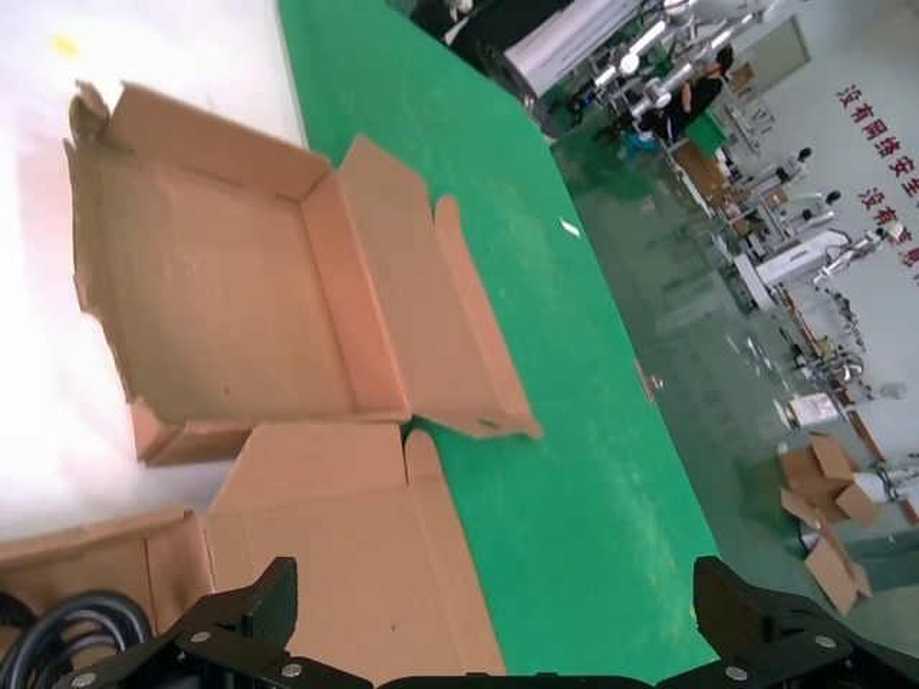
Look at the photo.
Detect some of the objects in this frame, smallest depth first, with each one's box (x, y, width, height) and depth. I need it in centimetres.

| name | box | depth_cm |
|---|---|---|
| coiled black cable | [0, 591, 152, 98] | 21.8 |
| open cardboard box | [0, 423, 504, 262] | 36.2 |
| open cardboard box | [66, 85, 474, 379] | 42.7 |
| open cardboard box | [781, 488, 92, 126] | 276.9 |
| open cardboard box | [780, 433, 100, 94] | 306.9 |

